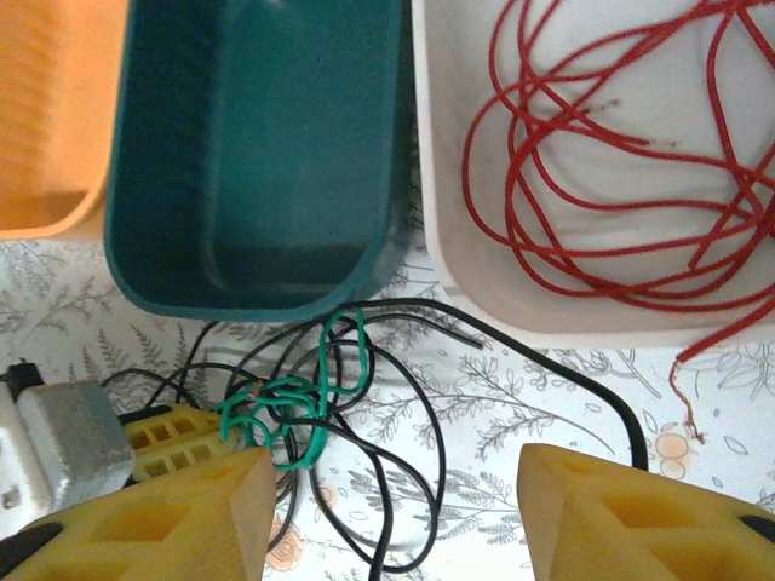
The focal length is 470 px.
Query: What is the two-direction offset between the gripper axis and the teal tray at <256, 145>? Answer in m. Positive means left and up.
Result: [0.09, 0.03]
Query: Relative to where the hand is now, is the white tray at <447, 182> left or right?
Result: right
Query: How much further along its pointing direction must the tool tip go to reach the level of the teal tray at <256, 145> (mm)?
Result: 242
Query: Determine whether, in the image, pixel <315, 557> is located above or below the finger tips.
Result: below
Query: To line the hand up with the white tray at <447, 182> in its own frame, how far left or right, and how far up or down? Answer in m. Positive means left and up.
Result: [-0.02, 0.03]
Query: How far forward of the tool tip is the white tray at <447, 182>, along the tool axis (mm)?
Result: 136
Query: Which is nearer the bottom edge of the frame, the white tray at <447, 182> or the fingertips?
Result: the fingertips
